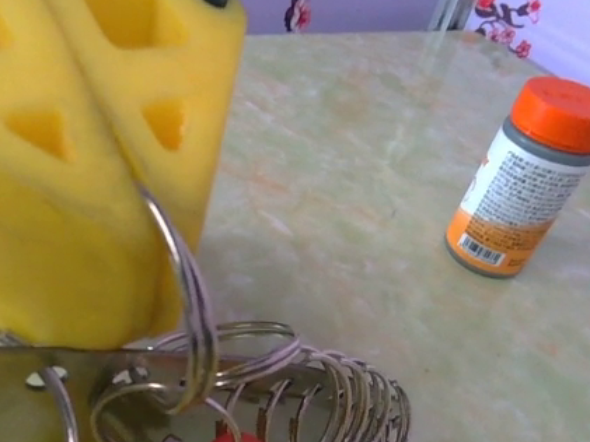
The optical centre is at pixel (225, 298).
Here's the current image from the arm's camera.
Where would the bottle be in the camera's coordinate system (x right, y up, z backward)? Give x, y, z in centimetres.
(16.8, 8.6, -27.5)

